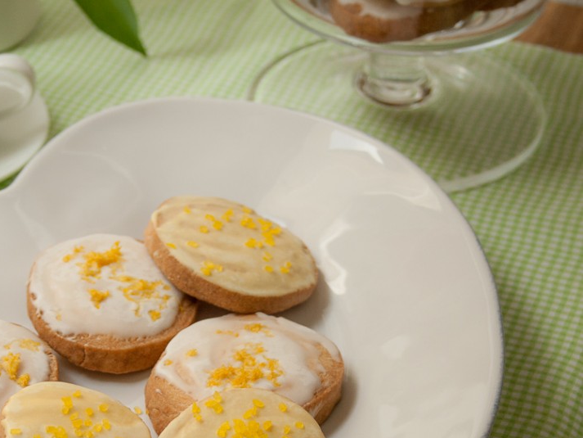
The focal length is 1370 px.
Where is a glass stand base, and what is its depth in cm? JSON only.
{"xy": [428, 129], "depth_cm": 59.9}
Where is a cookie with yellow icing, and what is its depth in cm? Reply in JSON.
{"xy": [245, 363], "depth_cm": 45.9}
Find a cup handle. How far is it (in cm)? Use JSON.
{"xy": [10, 80], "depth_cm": 61.2}
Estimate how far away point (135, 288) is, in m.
0.488
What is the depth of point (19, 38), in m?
0.644
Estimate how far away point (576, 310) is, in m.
0.523
